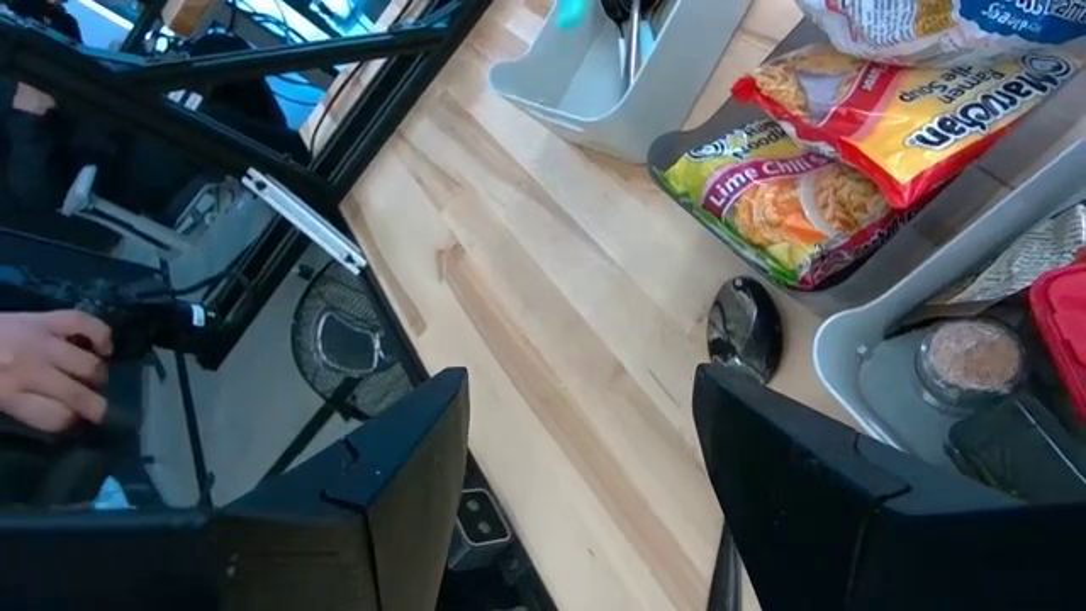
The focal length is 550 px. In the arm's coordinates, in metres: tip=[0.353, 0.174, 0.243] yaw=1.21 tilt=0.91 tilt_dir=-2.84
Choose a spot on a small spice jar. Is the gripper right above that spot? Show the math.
Small spice jar: pixel (971, 355)
Where the gripper would land: (844, 448)
Offset right in the image ≈ 0.062 m
Offset up in the image ≈ 0.033 m
Image right, in the arm's axes = (cos(yaw), sin(yaw)) = (cos(1.21), sin(1.21)) = (0.353, 0.936)
Image up, in the arm's axes = (-sin(yaw), cos(yaw)) = (-0.936, 0.353)
Move = offset right × image right + offset up × image up = 0.062 × (0.353, 0.936) + 0.033 × (-0.936, 0.353) = (-0.009, 0.070) m
Goal = tip + move = (0.353, 0.174) + (-0.009, 0.070) = (0.344, 0.244) m
Distance to move = √((-0.009)² + 0.070²) = 0.071 m
Lined up (within 0.02 m)? 0.071 ≥ 0.02, so no
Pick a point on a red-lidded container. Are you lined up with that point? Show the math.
Red-lidded container: pixel (1058, 291)
Where the gripper would land: (844, 448)
Offset right in the image ≈ 0.092 m
Offset up in the image ≈ 0.051 m
Image right, in the arm's axes = (cos(yaw), sin(yaw)) = (cos(1.21), sin(1.21)) = (0.353, 0.936)
Image up, in the arm's axes = (-sin(yaw), cos(yaw)) = (-0.936, 0.353)
Move = offset right × image right + offset up × image up = 0.092 × (0.353, 0.936) + 0.051 × (-0.936, 0.353) = (-0.015, 0.104) m
Goal = tip + move = (0.353, 0.174) + (-0.015, 0.104) = (0.338, 0.278) m
Distance to move = √((-0.015)² + 0.104²) = 0.105 m
Lined up (within 0.02 m)? 0.105 ≥ 0.02, so no
